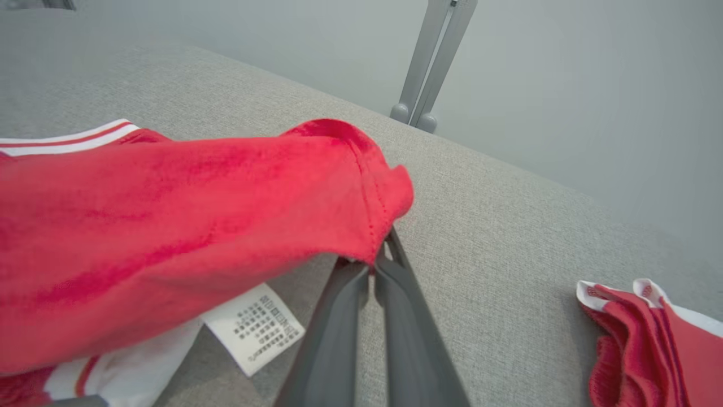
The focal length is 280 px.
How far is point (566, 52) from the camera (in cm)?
45.8
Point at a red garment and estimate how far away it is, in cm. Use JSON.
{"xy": [151, 226], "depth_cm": 13.7}
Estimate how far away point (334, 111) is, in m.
0.326
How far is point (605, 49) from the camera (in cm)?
43.5
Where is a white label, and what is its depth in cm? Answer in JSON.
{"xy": [252, 323], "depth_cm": 10.3}
